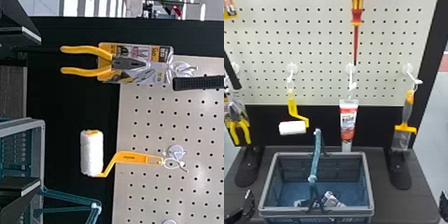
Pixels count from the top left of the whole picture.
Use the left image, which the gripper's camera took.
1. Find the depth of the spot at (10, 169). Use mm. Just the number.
392
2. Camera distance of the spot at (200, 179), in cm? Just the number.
43.5
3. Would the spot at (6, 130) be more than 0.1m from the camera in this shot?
yes
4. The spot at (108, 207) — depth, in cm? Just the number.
51.6
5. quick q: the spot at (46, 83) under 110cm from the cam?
yes
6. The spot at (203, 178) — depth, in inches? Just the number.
17.1
